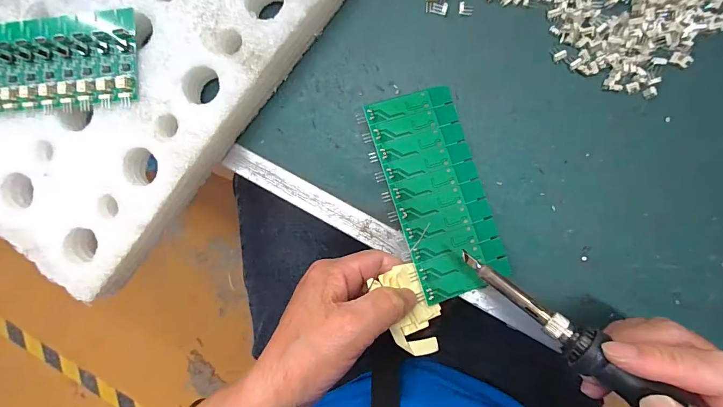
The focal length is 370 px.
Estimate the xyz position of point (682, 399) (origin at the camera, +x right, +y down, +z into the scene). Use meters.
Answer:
(0.146, 0.089, 0.169)

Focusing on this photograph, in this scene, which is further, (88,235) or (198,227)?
(198,227)

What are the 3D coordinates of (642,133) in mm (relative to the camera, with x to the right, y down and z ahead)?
(190, -47, 250)

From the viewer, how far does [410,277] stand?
24.6 cm

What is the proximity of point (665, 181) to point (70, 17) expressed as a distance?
41.8 centimetres

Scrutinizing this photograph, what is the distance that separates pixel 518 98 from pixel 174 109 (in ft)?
0.772

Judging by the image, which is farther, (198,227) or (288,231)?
(198,227)

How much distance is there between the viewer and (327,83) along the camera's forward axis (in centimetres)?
27.1

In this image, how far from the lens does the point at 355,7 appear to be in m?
0.271

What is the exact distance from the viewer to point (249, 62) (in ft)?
0.793

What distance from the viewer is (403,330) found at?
23.9 centimetres

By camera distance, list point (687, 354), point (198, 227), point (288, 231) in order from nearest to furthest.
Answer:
point (687, 354) → point (288, 231) → point (198, 227)

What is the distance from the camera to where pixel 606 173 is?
0.253 m

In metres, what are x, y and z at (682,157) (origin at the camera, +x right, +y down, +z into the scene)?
(0.214, -0.031, 0.247)

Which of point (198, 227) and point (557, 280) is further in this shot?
point (198, 227)

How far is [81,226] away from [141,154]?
0.066 metres

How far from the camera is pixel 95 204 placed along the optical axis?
255 mm

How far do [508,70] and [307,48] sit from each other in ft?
0.476

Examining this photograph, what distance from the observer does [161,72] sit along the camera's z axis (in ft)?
0.815

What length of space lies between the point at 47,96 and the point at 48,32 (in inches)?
1.73

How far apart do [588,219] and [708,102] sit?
109 millimetres

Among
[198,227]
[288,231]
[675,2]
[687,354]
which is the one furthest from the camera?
[198,227]

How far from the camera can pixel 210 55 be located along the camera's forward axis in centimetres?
24.7
